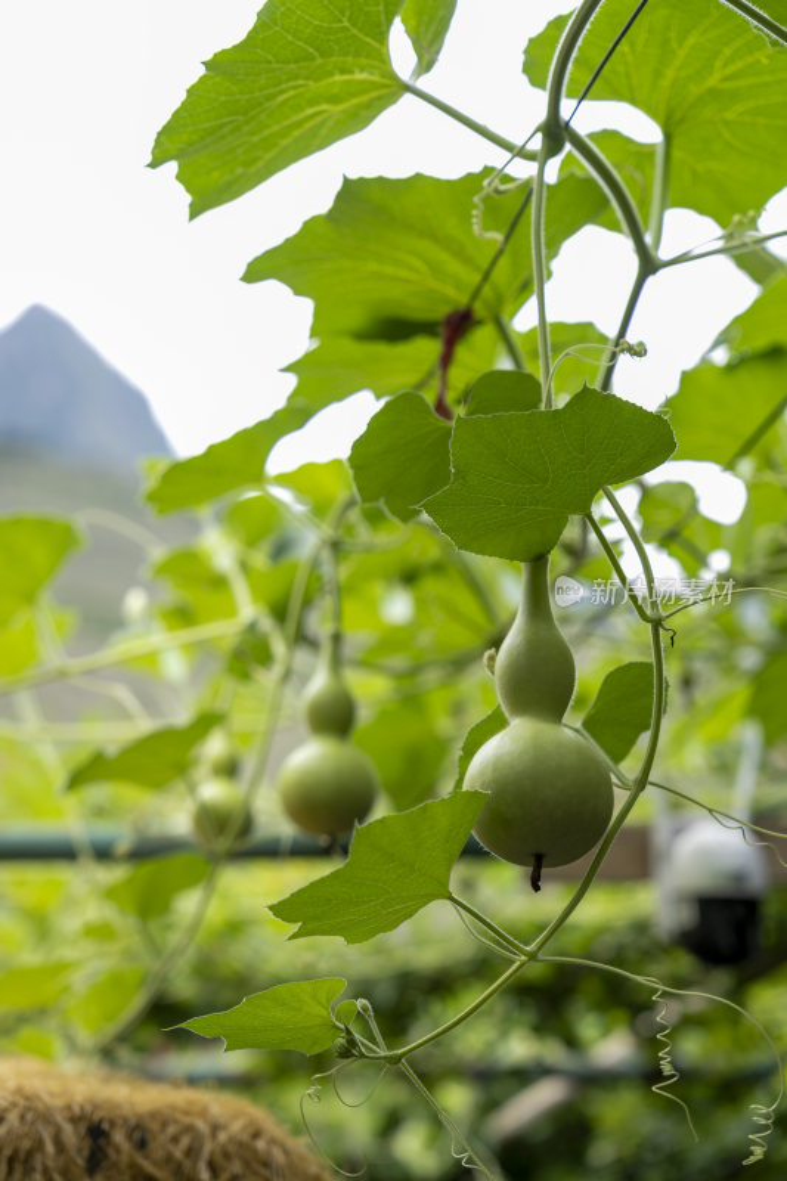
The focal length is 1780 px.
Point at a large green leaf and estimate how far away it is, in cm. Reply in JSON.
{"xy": [415, 254], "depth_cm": 81.4}
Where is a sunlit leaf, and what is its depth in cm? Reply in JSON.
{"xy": [542, 471], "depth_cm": 56.6}
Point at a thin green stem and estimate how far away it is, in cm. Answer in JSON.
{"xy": [542, 272], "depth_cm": 62.5}
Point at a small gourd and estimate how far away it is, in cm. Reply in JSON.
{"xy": [538, 749], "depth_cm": 57.6}
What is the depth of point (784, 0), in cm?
66.8
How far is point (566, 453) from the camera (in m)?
0.562
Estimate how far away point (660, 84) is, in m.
0.739
